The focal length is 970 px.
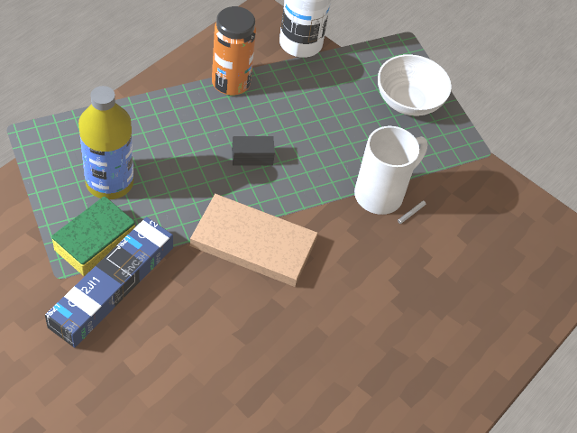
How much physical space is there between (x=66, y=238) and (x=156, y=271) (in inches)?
4.92

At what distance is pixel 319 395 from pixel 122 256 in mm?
310

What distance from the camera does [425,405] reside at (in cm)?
121.8

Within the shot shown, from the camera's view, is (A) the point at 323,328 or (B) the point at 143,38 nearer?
(A) the point at 323,328

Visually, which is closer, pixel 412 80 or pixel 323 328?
pixel 323 328

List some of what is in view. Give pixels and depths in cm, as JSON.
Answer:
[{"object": "sponge", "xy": [92, 234], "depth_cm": 127.0}, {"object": "box", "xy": [254, 239], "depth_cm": 131.0}, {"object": "mug", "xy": [383, 179], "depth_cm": 131.4}]

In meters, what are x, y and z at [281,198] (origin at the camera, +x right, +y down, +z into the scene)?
(-0.010, -0.026, 1.379)

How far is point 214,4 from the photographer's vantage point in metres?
2.809

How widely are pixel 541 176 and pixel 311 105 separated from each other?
1.256 meters

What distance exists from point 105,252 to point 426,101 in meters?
0.561

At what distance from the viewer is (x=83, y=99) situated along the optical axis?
100.58 inches

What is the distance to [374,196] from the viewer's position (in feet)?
4.428

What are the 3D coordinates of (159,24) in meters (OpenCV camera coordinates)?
(-0.366, -0.542, 2.740)

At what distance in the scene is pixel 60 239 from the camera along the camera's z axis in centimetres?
126.1

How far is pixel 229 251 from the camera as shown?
4.248ft

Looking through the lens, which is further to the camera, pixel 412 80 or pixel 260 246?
pixel 412 80

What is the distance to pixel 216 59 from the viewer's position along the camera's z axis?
1426mm

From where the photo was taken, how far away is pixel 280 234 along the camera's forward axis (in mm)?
1318
